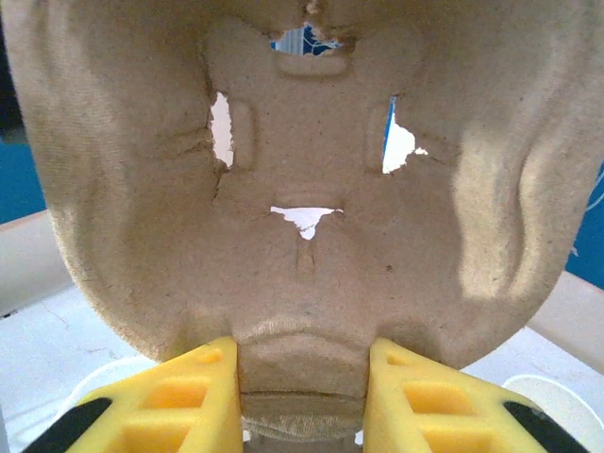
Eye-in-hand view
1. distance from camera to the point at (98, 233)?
75 millimeters.
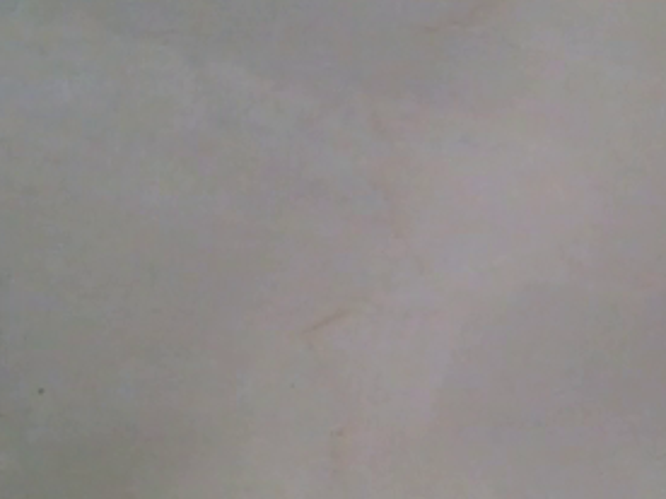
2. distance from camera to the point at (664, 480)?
187 millimeters.
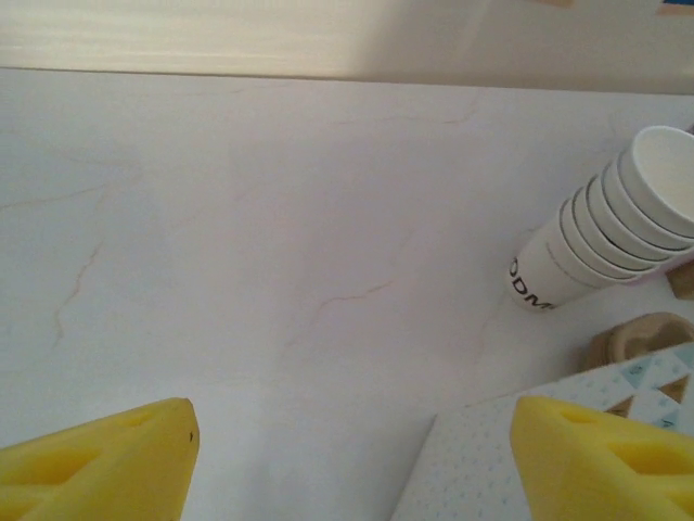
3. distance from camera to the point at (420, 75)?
565 millimeters.
